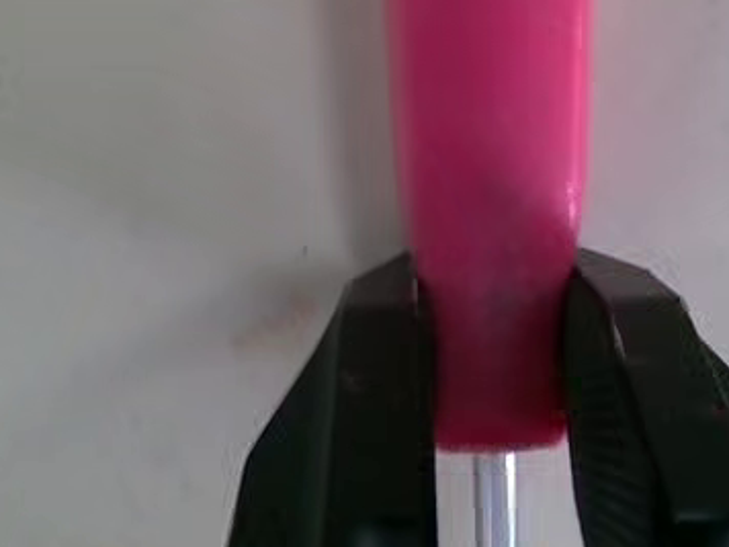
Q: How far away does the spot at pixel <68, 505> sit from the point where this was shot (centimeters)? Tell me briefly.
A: 11.5cm or so.
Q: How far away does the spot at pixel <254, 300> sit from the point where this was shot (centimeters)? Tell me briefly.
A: 10.1cm or so.
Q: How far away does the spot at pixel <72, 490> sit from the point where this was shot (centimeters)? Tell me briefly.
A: 11.4cm or so.
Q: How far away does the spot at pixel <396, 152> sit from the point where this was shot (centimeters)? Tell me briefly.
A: 9.0cm or so.
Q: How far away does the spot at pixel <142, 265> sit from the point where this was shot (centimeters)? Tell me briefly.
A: 10.1cm or so.
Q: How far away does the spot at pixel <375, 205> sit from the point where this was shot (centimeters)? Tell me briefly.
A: 9.4cm or so.
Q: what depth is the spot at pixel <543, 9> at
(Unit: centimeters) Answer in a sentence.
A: I'd say 7.7cm.
